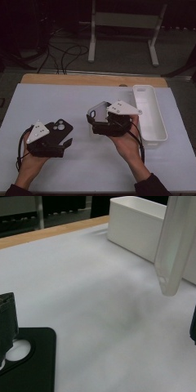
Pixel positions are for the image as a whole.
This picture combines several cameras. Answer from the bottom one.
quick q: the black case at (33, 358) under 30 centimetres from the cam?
Yes.
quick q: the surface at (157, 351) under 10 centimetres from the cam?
No.
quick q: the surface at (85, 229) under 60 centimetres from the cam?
Yes.
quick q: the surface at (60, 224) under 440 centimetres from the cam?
Yes.
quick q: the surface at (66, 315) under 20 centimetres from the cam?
No.
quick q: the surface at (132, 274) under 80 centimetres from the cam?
Yes.
